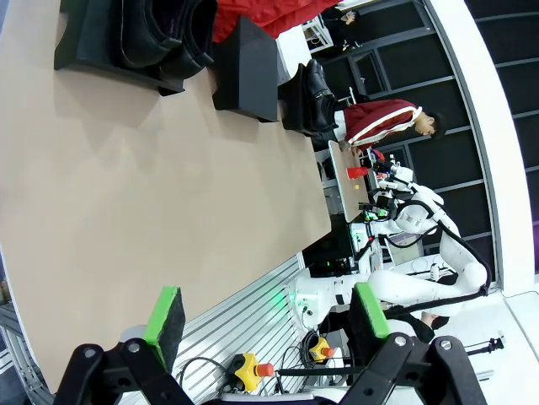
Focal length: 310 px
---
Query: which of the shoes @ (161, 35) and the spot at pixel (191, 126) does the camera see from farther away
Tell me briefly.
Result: the spot at pixel (191, 126)
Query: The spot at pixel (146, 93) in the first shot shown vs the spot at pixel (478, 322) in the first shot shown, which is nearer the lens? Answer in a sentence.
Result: Pretty sure it's the spot at pixel (146, 93) in the first shot shown.
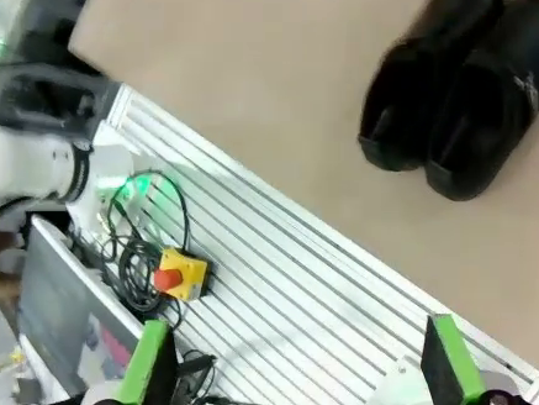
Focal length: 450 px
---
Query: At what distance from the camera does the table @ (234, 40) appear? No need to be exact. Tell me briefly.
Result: Approximately 0.62 m.
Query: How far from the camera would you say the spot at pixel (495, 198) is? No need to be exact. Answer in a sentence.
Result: The spot at pixel (495, 198) sits about 0.42 m away.
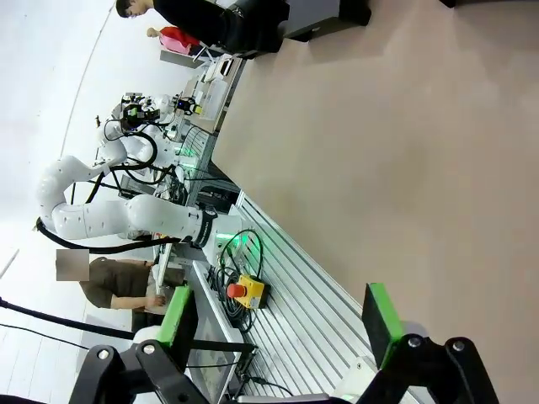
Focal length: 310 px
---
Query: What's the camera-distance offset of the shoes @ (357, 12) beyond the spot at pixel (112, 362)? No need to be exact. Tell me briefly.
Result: Estimated 0.36 m.
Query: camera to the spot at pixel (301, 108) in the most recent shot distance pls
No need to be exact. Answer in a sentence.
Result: I'd estimate 0.60 m.
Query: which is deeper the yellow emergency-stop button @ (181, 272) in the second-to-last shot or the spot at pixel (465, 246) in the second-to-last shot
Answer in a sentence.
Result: That would be the yellow emergency-stop button @ (181, 272) in the second-to-last shot.
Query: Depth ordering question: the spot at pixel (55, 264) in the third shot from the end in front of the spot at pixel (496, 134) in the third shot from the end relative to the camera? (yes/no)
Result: yes
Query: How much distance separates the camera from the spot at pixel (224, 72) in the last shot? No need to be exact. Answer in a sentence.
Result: The depth is 1.90 m.
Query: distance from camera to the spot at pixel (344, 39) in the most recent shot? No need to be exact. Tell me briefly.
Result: Close to 0.51 m.
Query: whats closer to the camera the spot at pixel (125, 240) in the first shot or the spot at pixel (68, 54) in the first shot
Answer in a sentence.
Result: It's the spot at pixel (68, 54) in the first shot.
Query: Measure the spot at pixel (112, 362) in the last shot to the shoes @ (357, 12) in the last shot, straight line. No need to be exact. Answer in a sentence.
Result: That's roughly 0.58 m.
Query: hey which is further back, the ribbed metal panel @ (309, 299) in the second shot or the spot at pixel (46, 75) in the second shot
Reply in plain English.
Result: The spot at pixel (46, 75) in the second shot, by depth.
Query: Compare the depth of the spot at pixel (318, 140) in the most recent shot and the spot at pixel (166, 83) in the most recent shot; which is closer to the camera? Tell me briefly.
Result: the spot at pixel (318, 140) in the most recent shot
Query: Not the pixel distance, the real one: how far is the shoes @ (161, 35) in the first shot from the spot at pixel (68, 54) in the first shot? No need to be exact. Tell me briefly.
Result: About 0.13 m, straight-line.
